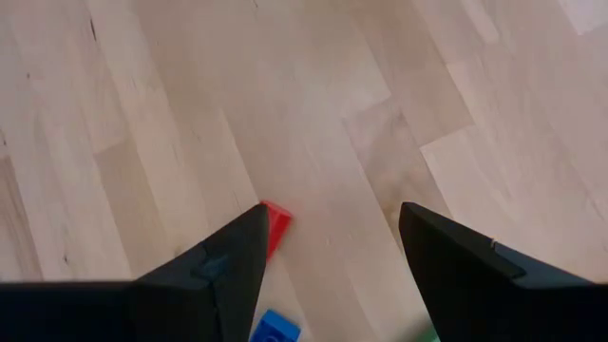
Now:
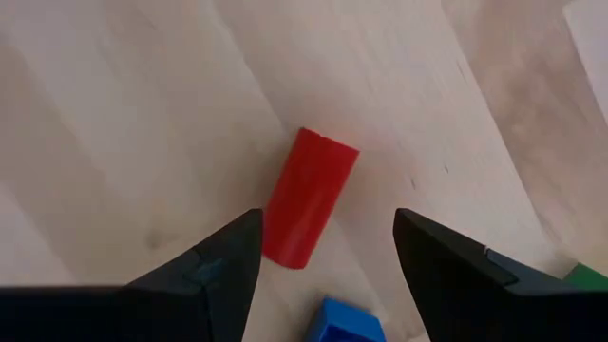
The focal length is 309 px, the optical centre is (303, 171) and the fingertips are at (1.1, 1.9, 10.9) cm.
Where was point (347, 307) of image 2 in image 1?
[282, 318]
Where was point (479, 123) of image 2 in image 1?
[370, 208]
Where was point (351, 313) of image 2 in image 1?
[285, 323]
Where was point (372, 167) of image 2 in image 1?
[303, 227]
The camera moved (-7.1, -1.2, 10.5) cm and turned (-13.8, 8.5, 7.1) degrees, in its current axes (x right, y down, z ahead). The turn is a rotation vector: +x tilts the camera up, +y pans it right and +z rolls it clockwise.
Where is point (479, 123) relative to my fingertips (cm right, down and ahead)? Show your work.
In image 1: (370, 208)
Lens distortion: small
Without the rotation = (370, 208) rotated by (13.8, -8.5, -7.1) degrees = (323, 128)
Disparity in x = 323 − 479 = -156 px
Pixels from centre = 323 − 303 = 20 px
Depth = (focal length × move right − pixels from centre × move ahead) / disparity = (309 × (-7.1) − 20 × 10.5) / (-156) = (-2193.9 − 210) / (-156) = -2403.9 / (-156) = 15.4 cm
Right of the camera = (x − centre x) × depth / focal length = (479 − 303) × 15.4 / 309 = 8.8 cm
Down from the camera = (y − centre y) × depth / focal length = (123 − 171) × 15.4 / 309 = -2.4 cm
Offset = (right, down, depth) − fingertips = (8.8, -2.4, 15.4) − (1.1, 1.9, 10.9) = (7.7, -4.3, 4.5) cm
Between the fingers? no
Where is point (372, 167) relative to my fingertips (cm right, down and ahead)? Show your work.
In image 1: (303, 227)
Lens distortion: small
Without the rotation = (303, 227) rotated by (13.8, -8.5, -7.1) degrees = (259, 155)
Disparity in x = 259 − 372 = -113 px
Pixels from centre = 259 − 303 = -44 px
Depth = (focal length × move right − pixels from centre × move ahead) / disparity = (309 × (-7.1) − (-44) × 10.5) / (-113) = (-2193.9 − (-462)) / (-113) = -1731.9 / (-113) = 15.3 cm
Right of the camera = (x − centre x) × depth / focal length = (372 − 303) × 15.3 / 309 = 3.4 cm
Down from the camera = (y − centre y) × depth / focal length = (167 − 171) × 15.3 / 309 = -0.2 cm
Offset = (right, down, depth) − fingertips = (3.4, -0.2, 15.3) − (1.1, 1.9, 10.9) = (2.3, -2.1, 4.4) cm
Between the fingers? no
